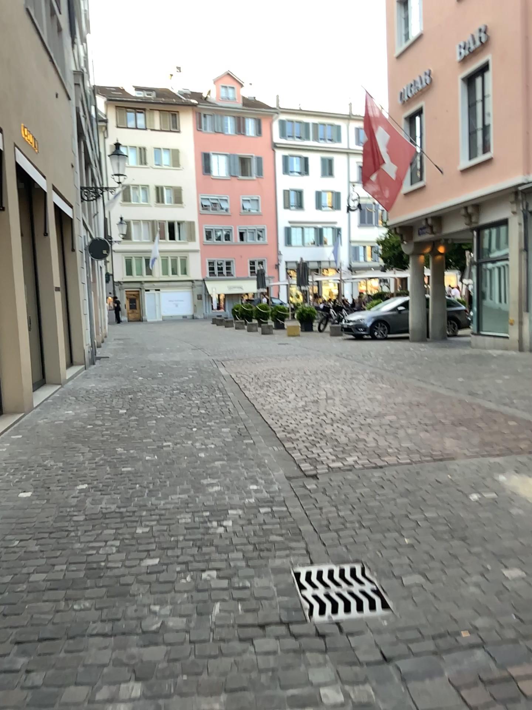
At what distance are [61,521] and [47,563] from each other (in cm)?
62

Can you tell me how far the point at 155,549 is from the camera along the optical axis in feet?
10.5

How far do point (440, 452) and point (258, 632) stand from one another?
9.48 ft

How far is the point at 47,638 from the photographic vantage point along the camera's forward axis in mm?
2344

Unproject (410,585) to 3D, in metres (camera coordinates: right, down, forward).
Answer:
(0.68, 1.11, 2.76)

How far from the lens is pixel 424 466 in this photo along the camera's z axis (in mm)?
4555

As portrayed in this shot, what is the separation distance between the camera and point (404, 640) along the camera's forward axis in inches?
91.0

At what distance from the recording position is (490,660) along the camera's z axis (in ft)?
7.04

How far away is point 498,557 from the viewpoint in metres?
2.96

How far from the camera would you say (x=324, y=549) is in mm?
3207

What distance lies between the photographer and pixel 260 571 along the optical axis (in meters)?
2.95

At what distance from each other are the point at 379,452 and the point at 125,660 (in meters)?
3.14

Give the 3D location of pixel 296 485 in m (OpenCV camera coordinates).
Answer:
(0.23, 1.00, 4.29)

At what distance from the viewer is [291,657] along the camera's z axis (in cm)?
221

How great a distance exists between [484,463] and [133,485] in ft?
8.69

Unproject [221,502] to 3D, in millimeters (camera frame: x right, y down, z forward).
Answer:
(-291, 1041, 3975)
